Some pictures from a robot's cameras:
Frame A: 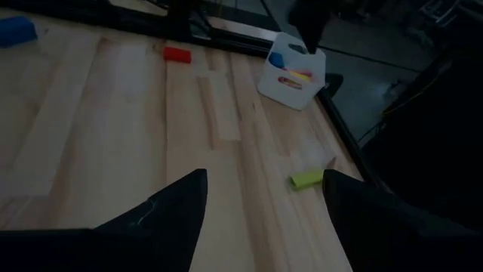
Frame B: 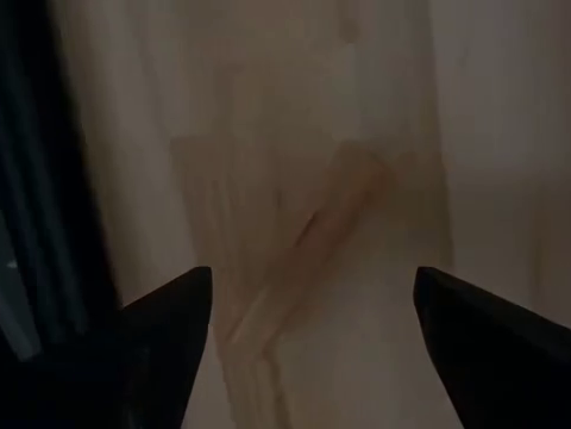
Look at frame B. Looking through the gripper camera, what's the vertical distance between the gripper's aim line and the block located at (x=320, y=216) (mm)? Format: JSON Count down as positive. {"down_mm": -9}
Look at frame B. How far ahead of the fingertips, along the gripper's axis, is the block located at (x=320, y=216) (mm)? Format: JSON {"answer_mm": 32}
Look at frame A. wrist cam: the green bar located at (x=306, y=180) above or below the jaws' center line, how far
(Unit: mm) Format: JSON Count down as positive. {"down_mm": 166}
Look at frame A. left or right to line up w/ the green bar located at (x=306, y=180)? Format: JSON {"answer": "right"}
